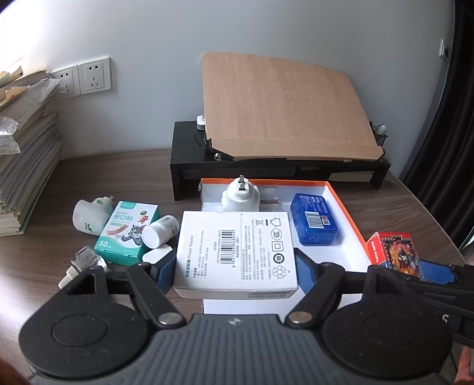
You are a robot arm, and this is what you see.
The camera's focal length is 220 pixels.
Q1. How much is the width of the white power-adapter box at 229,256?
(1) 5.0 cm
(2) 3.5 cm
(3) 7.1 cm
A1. (3)

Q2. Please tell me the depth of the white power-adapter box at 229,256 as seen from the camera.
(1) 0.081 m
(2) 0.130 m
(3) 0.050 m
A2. (2)

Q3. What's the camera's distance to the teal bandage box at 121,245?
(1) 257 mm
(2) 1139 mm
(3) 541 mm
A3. (1)

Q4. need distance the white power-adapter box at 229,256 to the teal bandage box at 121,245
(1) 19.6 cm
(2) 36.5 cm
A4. (1)

